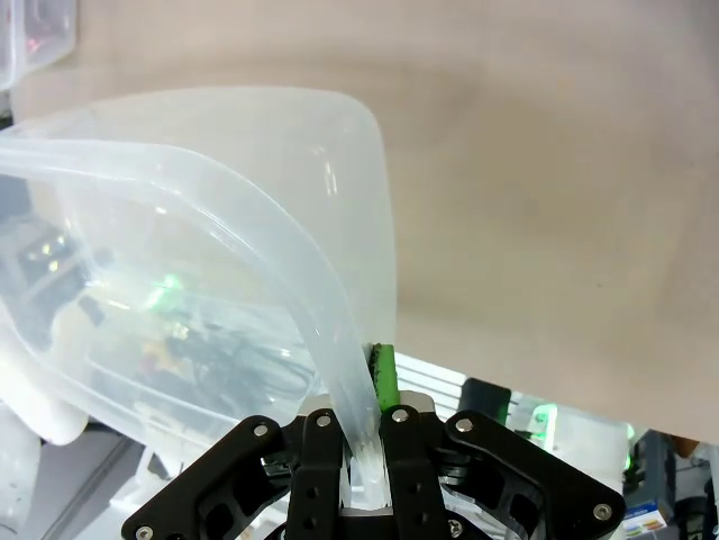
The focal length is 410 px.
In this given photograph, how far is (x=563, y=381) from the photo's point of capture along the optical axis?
1.203 ft

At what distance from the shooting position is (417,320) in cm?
39.0

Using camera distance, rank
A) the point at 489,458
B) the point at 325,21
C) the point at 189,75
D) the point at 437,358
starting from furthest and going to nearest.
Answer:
the point at 437,358, the point at 189,75, the point at 325,21, the point at 489,458

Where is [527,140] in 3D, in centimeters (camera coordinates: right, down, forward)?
(12.0, -9.9, 26.5)

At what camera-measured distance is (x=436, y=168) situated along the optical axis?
0.302m

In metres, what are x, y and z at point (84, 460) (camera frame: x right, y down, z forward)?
(-2.017, 1.336, 2.289)

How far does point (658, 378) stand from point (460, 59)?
34.9 cm

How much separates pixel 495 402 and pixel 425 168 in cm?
38.3

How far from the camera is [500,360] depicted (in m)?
0.381

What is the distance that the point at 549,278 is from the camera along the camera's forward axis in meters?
0.316

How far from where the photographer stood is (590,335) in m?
0.329

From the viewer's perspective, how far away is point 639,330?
12.05 inches

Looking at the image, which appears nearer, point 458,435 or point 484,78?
point 458,435

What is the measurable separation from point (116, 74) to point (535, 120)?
0.420 metres

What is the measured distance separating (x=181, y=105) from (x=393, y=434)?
0.352 meters

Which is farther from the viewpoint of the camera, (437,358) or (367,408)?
(437,358)

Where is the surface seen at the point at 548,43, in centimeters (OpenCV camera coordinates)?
(12.6, -15.7, 22.2)

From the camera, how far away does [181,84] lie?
0.335 metres

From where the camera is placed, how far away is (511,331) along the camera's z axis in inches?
14.10

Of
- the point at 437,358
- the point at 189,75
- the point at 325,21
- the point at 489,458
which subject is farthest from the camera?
the point at 437,358

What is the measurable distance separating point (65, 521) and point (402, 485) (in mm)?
3316

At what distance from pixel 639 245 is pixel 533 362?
0.155 meters

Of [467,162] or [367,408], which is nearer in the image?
[367,408]
